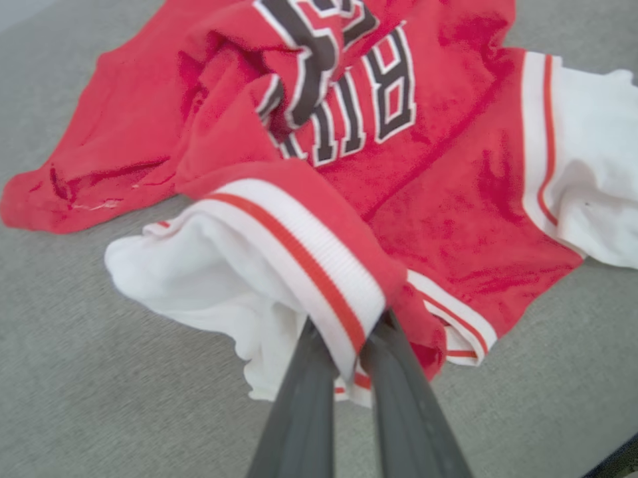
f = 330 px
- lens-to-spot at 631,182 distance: 136 mm
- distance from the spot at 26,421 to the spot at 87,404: 36 mm
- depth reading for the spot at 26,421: 185 mm
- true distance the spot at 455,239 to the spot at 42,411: 240 mm
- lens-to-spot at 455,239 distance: 170 mm
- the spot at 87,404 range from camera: 183 mm
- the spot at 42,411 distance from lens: 185 mm
